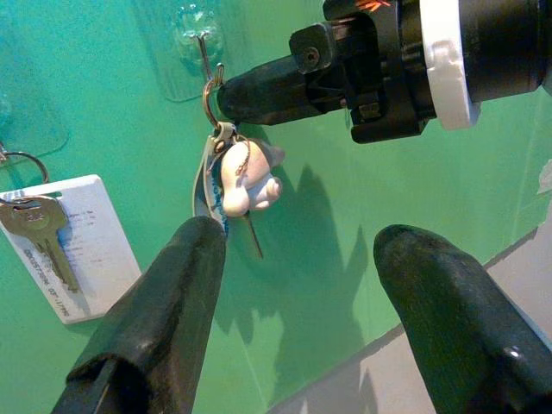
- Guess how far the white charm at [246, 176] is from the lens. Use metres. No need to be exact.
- Around 0.18 metres.
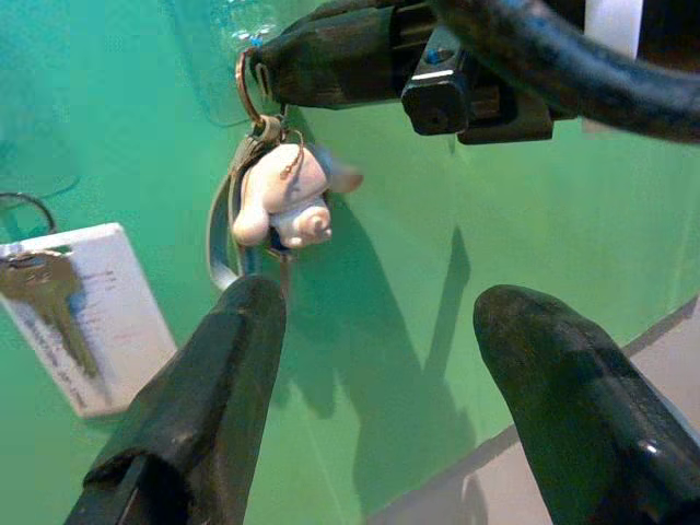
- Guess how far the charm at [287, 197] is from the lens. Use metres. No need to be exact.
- Around 0.16 metres.
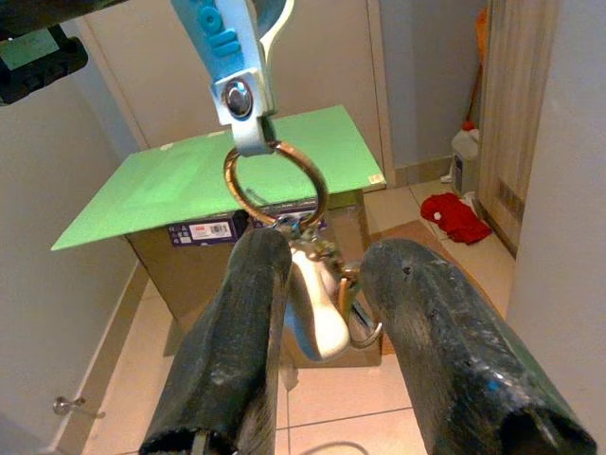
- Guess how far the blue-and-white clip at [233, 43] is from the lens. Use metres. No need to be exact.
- Around 0.09 metres.
